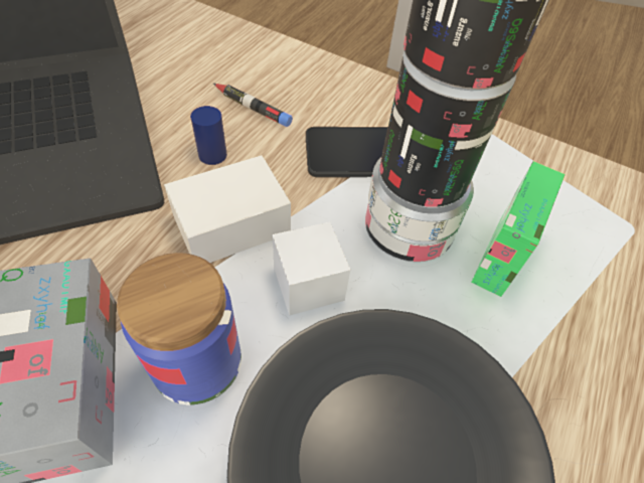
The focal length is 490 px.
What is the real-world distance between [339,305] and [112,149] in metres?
0.27

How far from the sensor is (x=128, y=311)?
0.902ft

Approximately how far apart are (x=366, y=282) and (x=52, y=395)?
0.792 feet

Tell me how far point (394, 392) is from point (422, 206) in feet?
0.47

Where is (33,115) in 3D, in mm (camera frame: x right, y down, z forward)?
(-291, -128, 502)

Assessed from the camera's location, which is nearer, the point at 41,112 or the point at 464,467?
the point at 464,467

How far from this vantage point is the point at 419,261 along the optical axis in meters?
0.43

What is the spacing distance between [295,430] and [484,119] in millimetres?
244

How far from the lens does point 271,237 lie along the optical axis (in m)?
0.43

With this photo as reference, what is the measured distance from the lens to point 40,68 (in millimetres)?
546

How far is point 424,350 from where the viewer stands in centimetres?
36.9

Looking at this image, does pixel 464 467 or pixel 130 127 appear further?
pixel 130 127

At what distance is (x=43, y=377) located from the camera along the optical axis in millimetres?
291

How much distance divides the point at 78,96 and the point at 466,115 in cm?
41.7

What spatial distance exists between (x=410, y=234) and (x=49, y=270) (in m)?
0.26

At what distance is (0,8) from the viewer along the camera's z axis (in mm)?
505

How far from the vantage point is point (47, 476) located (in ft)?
1.02

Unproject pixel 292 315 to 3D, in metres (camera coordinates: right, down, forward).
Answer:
(-0.024, 0.060, 0.396)

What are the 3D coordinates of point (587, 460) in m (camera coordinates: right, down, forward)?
(0.189, 0.156, 0.341)

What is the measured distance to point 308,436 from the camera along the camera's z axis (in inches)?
13.27
